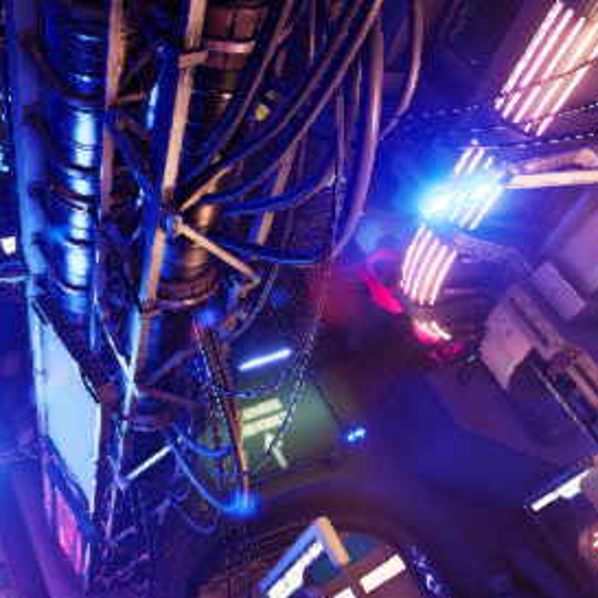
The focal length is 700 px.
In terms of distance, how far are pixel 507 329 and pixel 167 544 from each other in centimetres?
2270

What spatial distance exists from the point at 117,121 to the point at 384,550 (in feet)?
109

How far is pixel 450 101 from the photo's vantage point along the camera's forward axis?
11.2 m

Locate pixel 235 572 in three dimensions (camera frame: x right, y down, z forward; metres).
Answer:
(-3.51, 14.87, 37.23)

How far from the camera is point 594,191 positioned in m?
9.66

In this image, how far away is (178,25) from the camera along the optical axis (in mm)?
7971

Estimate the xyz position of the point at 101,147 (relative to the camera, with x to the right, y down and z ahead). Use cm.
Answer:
(-331, -252, 1147)

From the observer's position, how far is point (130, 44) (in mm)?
10741

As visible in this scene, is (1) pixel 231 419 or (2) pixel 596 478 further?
(1) pixel 231 419

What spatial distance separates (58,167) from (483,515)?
92.1 feet

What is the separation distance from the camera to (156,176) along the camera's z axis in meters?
10.1

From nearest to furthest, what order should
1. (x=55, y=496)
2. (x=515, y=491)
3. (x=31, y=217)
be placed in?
(x=31, y=217) < (x=55, y=496) < (x=515, y=491)

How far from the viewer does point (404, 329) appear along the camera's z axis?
39716 mm

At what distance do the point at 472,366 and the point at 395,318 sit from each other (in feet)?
16.4

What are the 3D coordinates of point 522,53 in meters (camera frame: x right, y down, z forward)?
(2.60, -2.98, 9.77)

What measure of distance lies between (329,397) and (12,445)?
15331mm

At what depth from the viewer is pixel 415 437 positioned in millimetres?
33657

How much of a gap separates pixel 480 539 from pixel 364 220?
1891 inches

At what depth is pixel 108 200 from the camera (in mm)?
12448

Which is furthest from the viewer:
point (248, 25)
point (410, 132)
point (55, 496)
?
point (55, 496)

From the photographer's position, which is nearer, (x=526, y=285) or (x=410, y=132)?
(x=526, y=285)

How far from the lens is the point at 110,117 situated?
10775mm

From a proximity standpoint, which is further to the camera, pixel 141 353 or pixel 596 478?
pixel 141 353
